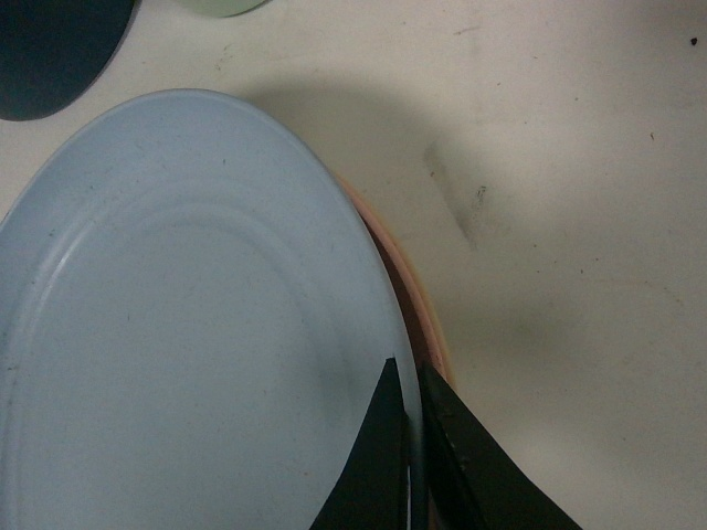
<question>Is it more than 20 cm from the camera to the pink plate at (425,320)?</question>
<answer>no</answer>
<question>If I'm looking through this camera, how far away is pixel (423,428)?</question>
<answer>about 8.2 cm</answer>
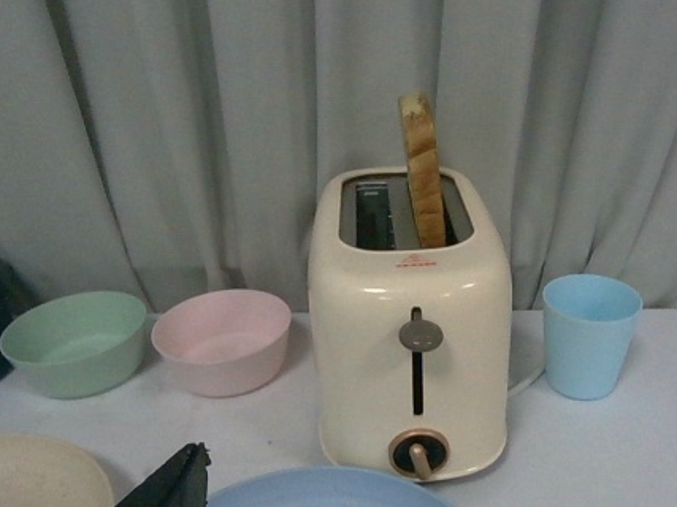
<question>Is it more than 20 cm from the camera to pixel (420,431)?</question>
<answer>yes</answer>
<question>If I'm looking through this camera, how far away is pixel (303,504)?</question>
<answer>about 40.0 cm</answer>
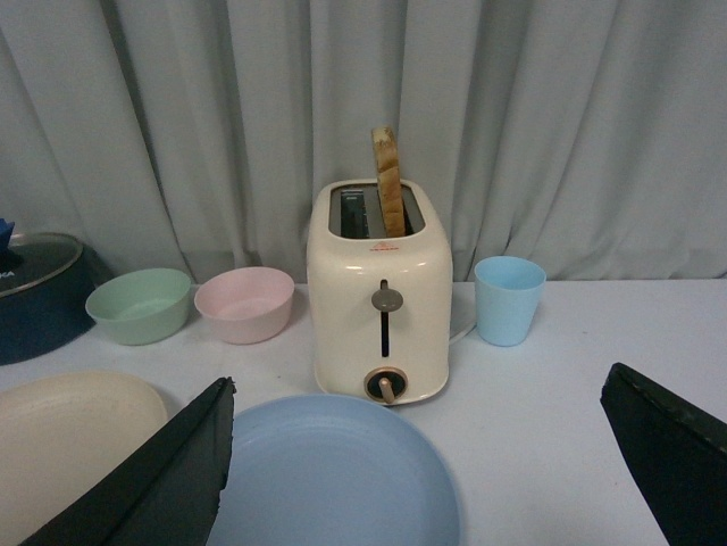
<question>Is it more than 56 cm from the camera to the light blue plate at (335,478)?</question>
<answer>no</answer>
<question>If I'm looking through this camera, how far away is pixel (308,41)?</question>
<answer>about 45.4 cm</answer>
